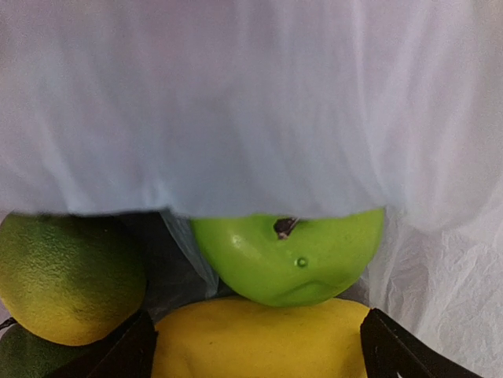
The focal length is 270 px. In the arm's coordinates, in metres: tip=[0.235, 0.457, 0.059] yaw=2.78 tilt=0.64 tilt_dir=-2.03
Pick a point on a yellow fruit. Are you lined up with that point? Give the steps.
Yellow fruit: at (233, 336)
Spot straight below the gripper: (259, 330)
Gap right in the image ~ -0.010 m
Gap up in the image ~ -0.003 m
Image right, in the arm's axes = (cos(yaw), sin(yaw)) = (cos(2.78), sin(2.78)) = (-0.935, 0.354)
Image up, in the arm's axes = (-sin(yaw), cos(yaw)) = (-0.354, -0.935)
Move = gap right * image right + gap up * image up = -0.010 * (-0.935, 0.354) + (-0.003) * (-0.354, -0.935) = (0.010, -0.001) m
New position = tip + move = (0.235, 0.457) + (0.010, -0.001) = (0.245, 0.456) m
Length of the move = sqrt(0.010**2 + (-0.001)**2) = 0.010 m
Lined up (within 0.02 m)? 0.010 < 0.02, so yes
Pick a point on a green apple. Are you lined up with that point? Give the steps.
Green apple: at (284, 261)
Spot straight below the gripper: (259, 330)
Gap right in the image ~ 0.006 m
Gap up in the image ~ 0.028 m
Image right, in the arm's axes = (cos(yaw), sin(yaw)) = (cos(2.78), sin(2.78)) = (-0.935, 0.354)
Image up, in the arm's axes = (-sin(yaw), cos(yaw)) = (-0.354, -0.935)
Move = gap right * image right + gap up * image up = 0.006 * (-0.935, 0.354) + 0.028 * (-0.354, -0.935) = (-0.016, -0.024) m
New position = tip + move = (0.235, 0.457) + (-0.016, -0.024) = (0.219, 0.433) m
Length of the move = sqrt((-0.016)**2 + (-0.024)**2) = 0.029 m
Lined up (within 0.02 m)? 0.029 >= 0.02, so no
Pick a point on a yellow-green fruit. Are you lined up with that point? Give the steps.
Yellow-green fruit: at (72, 275)
Spot straight below the gripper: (259, 330)
Gap right in the image ~ -0.073 m
Gap up in the image ~ 0.018 m
Image right, in the arm's axes = (cos(yaw), sin(yaw)) = (cos(2.78), sin(2.78)) = (-0.935, 0.354)
Image up, in the arm's axes = (-sin(yaw), cos(yaw)) = (-0.354, -0.935)
Move = gap right * image right + gap up * image up = -0.073 * (-0.935, 0.354) + 0.018 * (-0.354, -0.935) = (0.062, -0.043) m
New position = tip + move = (0.235, 0.457) + (0.062, -0.043) = (0.297, 0.414) m
Length of the move = sqrt(0.062**2 + (-0.043)**2) = 0.075 m
Lined up (within 0.02 m)? 0.075 >= 0.02, so no
